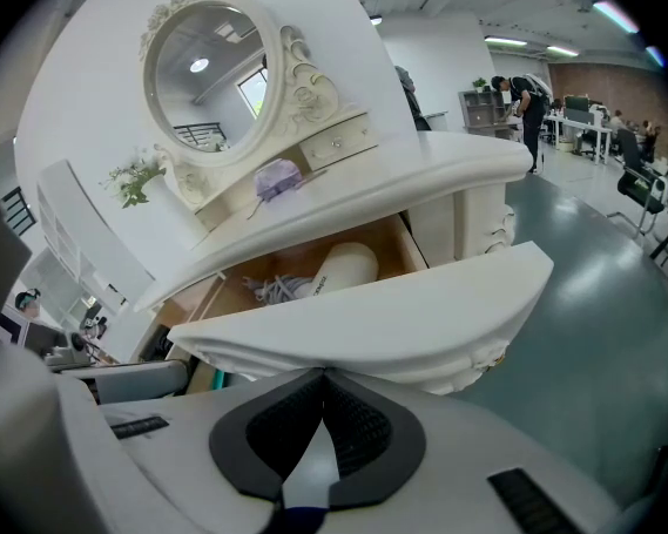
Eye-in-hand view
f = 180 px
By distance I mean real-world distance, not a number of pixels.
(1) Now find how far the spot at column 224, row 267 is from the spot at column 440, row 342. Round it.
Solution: Looks like 28 centimetres.
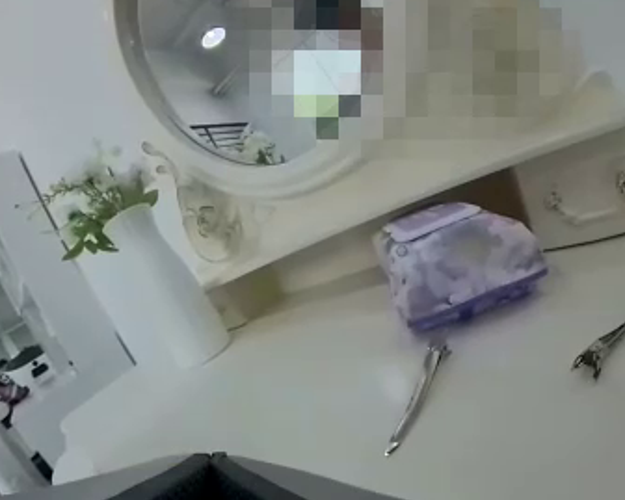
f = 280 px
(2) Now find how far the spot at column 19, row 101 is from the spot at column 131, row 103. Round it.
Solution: Looks like 91 centimetres.
